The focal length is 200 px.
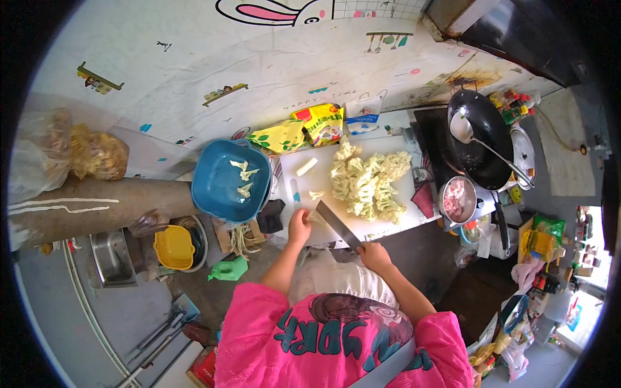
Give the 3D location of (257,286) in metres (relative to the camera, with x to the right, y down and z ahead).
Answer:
(-0.111, 0.161, 0.358)

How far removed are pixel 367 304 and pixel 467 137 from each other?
1.941 feet

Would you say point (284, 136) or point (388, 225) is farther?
point (388, 225)

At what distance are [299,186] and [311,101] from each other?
0.943 feet

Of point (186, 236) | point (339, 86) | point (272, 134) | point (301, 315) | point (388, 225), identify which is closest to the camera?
point (301, 315)

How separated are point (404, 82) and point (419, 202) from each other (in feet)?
1.325

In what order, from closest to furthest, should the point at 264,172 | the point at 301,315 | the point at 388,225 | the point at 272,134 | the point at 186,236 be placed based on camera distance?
1. the point at 301,315
2. the point at 272,134
3. the point at 264,172
4. the point at 388,225
5. the point at 186,236

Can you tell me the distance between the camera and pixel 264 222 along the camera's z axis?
2.184 feet

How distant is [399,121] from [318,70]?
45.0cm

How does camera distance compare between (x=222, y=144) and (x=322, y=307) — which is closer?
(x=322, y=307)

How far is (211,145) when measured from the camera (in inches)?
21.01

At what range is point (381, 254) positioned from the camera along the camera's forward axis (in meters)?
0.501

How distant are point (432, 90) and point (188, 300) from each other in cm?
204.2

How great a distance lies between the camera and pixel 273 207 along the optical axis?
657 millimetres

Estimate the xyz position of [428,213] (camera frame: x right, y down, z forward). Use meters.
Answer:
(0.414, 0.029, 0.633)

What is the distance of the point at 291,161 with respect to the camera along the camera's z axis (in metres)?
0.655

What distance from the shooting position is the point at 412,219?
2.143 ft

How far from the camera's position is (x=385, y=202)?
2.007ft

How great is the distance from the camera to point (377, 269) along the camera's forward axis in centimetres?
47.5

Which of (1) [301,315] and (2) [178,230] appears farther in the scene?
(2) [178,230]

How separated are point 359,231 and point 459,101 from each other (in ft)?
1.827

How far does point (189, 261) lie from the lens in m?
0.857

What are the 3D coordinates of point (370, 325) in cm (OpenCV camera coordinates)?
(8.2, 17.5, 24.3)
